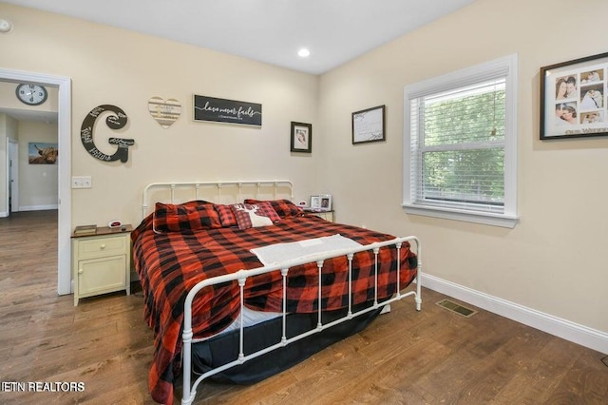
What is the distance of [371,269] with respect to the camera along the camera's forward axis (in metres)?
2.19

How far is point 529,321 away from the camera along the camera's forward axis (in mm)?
2406

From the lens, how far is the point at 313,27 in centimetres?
305

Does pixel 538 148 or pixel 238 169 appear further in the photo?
pixel 238 169

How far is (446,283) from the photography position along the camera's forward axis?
3.00 metres

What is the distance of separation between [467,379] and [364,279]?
32.3 inches

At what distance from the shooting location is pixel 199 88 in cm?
355

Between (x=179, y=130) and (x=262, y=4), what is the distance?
1613mm

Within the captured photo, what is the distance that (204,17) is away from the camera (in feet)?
9.46

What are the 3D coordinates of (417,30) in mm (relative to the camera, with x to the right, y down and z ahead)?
(1161, -1754, 3119)

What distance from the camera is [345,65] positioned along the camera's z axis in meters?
4.04

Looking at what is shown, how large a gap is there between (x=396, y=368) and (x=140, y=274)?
197cm

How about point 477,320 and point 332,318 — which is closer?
point 332,318

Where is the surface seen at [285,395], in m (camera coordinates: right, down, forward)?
(-0.10, 1.05, 1.65)

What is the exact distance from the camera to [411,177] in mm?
3285

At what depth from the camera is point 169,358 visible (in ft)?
4.64

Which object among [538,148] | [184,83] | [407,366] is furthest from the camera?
[184,83]

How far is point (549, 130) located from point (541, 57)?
55 centimetres

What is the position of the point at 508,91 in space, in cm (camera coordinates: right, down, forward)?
(165, -89, 246)

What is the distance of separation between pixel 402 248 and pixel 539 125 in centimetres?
138

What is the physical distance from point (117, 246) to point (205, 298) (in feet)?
6.15

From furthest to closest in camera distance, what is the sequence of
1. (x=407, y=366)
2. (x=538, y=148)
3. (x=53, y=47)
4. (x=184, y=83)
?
(x=184, y=83) > (x=53, y=47) > (x=538, y=148) > (x=407, y=366)

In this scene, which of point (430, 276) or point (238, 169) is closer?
point (430, 276)
